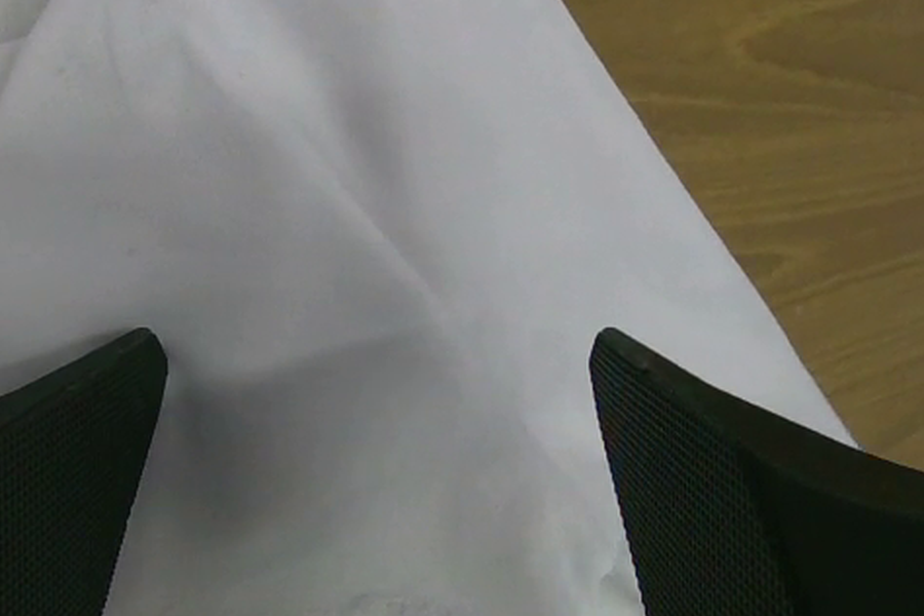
axial distance tip to the white cloth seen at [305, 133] (inches): 1.6
the white cloth sideways distance from gripper (inches; positive means left): 0.6
